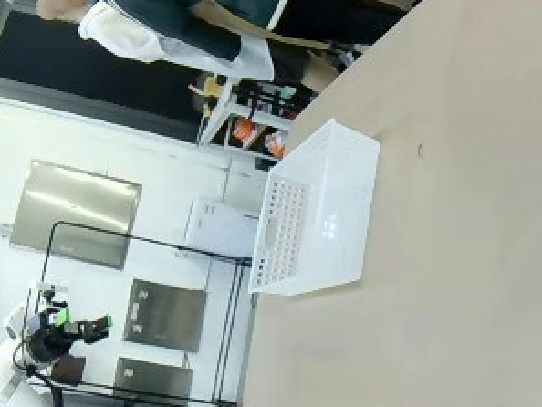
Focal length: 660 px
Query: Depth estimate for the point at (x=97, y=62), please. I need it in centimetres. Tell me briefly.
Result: About 463 centimeters from the camera.
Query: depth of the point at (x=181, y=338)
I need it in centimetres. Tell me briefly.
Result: About 435 centimeters.
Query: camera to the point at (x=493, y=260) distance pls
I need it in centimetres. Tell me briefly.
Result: 56 centimeters or so.
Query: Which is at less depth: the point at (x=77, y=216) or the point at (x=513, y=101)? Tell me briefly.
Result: It's the point at (x=513, y=101).
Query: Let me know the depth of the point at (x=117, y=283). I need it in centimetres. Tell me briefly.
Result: Looks like 433 centimeters.
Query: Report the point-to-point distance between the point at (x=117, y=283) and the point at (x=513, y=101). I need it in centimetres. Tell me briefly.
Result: The distance is about 399 centimeters.
